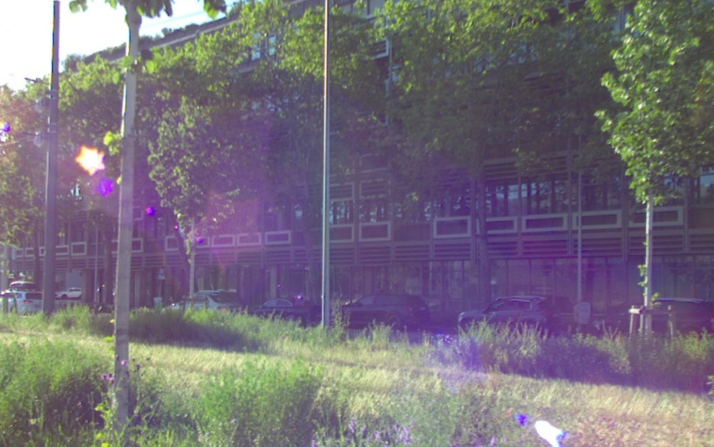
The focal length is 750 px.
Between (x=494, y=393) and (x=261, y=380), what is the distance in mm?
3104

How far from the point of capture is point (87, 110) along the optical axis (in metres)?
43.7

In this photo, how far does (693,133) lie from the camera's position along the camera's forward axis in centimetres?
1273

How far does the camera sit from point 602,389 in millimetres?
9992

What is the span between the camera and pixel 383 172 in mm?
44788

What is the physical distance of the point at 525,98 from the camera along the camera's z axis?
3219 centimetres

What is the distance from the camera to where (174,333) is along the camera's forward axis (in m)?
16.5

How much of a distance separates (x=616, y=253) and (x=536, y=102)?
9959mm

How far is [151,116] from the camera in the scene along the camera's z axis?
40349 mm

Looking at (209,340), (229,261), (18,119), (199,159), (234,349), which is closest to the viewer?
(234,349)

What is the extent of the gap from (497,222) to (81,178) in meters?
26.2

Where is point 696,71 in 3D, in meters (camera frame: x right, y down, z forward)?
(5.46, -2.40, 13.42)

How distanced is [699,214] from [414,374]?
29.0m

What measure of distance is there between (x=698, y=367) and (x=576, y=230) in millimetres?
27871

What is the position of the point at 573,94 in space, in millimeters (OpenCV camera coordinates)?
(8468, -4966, 31922)

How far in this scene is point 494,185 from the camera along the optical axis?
42.1 meters

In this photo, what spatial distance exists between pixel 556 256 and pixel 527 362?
27216 millimetres

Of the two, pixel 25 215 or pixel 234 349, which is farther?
pixel 25 215

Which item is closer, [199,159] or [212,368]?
[212,368]

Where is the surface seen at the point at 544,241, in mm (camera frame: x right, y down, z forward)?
(9116, 902, 39095)

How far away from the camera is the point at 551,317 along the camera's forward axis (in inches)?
1186

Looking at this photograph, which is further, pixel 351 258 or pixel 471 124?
pixel 351 258

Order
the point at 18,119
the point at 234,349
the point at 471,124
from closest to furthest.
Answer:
the point at 234,349 < the point at 471,124 < the point at 18,119
